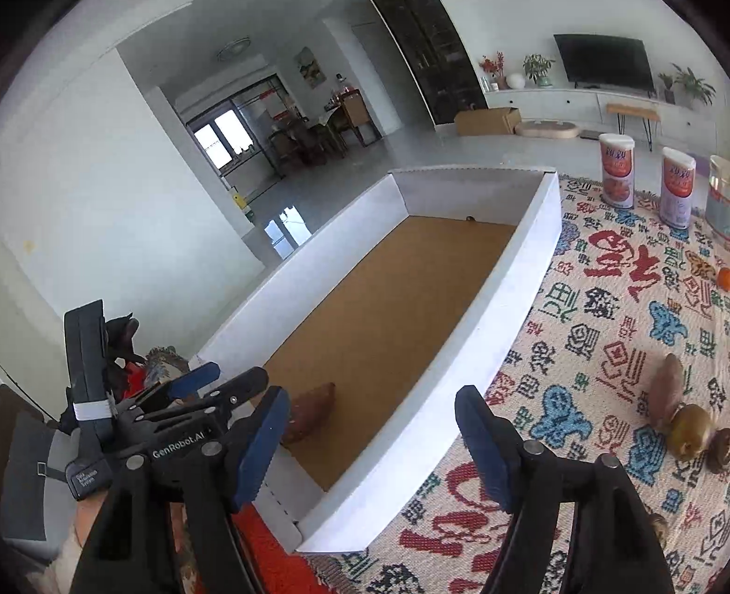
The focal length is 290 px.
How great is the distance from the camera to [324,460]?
0.26m

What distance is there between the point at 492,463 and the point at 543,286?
302 mm

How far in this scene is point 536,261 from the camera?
0.26 meters

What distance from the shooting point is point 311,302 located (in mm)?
446

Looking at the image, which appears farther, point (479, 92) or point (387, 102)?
point (387, 102)

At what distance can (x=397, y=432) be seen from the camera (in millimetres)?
162

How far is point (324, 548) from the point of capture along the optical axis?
0.469 feet

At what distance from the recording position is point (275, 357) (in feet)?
1.35

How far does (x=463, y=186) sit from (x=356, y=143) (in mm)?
4223

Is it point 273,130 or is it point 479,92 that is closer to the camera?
point 479,92

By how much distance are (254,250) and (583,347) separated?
2.74 meters

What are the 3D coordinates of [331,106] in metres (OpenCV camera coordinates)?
(-0.531, -3.016, 3.780)

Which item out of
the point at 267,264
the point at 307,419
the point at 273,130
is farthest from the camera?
the point at 273,130

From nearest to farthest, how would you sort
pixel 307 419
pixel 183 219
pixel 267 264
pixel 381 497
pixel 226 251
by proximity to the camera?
pixel 381 497, pixel 307 419, pixel 183 219, pixel 226 251, pixel 267 264

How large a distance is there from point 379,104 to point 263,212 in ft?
7.79

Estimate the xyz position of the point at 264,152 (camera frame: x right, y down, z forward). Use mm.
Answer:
(-1864, -2695, 4615)

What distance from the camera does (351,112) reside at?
11.580 feet

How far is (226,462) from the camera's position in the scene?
6.5cm

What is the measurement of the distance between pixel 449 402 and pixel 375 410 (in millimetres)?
106

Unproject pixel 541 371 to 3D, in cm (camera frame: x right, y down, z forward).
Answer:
(17.4, 7.1, 23.6)

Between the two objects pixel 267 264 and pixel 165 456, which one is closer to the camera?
pixel 165 456

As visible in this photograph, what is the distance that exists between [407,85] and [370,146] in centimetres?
113.5

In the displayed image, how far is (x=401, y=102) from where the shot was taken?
11.767 ft
